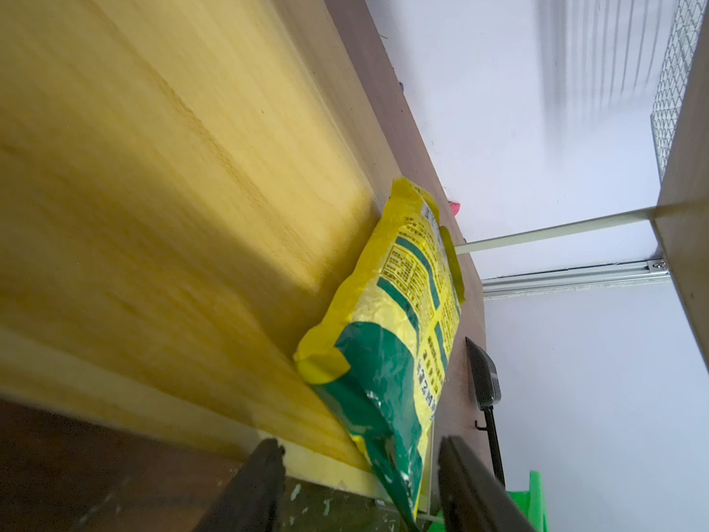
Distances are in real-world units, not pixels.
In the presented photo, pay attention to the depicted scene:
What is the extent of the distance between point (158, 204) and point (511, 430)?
0.795 m

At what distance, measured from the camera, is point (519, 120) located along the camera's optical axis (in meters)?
0.469

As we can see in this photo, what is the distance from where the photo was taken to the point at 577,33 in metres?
0.367

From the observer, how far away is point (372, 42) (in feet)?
1.068

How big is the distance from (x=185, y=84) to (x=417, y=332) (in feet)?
0.470

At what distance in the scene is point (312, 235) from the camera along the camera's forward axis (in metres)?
0.183

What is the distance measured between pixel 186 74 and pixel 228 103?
1.9 centimetres

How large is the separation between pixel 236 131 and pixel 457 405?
434 mm

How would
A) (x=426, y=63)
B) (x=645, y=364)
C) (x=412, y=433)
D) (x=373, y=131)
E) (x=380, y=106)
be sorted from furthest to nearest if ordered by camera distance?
(x=645, y=364) > (x=426, y=63) > (x=380, y=106) > (x=373, y=131) > (x=412, y=433)

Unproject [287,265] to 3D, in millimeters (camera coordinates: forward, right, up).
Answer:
(163, -34, 0)

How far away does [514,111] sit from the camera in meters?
0.457

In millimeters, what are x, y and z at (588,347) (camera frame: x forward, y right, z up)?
(685, 502, -163)

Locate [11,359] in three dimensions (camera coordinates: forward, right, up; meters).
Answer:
(0.080, -0.084, -0.021)

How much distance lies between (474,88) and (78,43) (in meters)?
0.443

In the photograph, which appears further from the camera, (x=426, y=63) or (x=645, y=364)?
(x=645, y=364)

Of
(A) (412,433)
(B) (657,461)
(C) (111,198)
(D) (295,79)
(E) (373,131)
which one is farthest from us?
(B) (657,461)

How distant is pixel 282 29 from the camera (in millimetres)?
184

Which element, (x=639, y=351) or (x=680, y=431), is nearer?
(x=680, y=431)

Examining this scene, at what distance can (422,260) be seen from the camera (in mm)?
193

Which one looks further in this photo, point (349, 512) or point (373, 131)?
point (373, 131)

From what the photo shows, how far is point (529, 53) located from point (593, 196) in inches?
13.01

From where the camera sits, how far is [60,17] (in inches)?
3.60

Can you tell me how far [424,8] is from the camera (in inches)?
13.90
